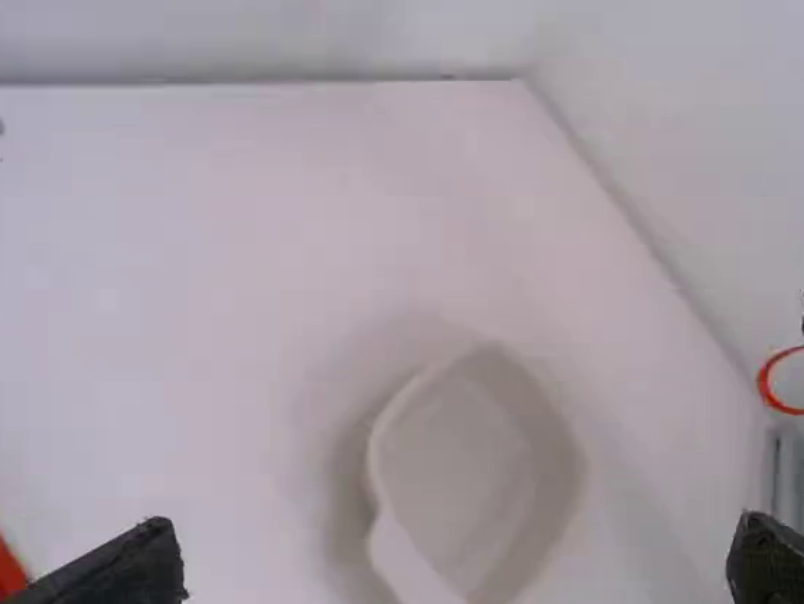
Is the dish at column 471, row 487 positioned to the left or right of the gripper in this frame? Right
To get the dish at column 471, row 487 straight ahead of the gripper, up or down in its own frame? Down
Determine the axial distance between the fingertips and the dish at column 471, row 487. 23.4 centimeters
